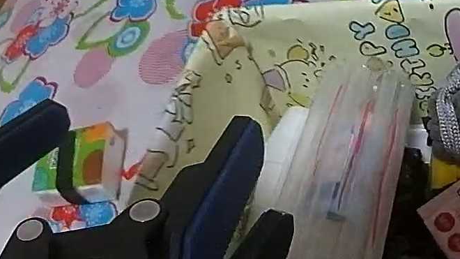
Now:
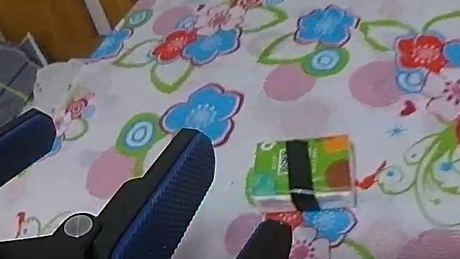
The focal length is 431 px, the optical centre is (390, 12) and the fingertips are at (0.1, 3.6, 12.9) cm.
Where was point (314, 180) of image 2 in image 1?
[74, 173]
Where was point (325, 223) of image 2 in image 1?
[94, 217]
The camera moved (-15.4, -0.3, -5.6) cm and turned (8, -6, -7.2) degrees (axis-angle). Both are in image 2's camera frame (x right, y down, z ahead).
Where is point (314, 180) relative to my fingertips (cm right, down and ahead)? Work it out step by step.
Match in image 1: (74, 173)
Lens distortion: too large to triangulate
Estimated depth ≈ 28.2 cm
Right of the camera ≈ -5.3 cm
Down from the camera ≈ 11.7 cm
Offset = (right, down, depth) - fingertips = (-5.3, 11.7, 28.2) - (0.1, 3.6, 12.9) = (-5.4, 8.1, 15.3) cm
Between the fingers? no
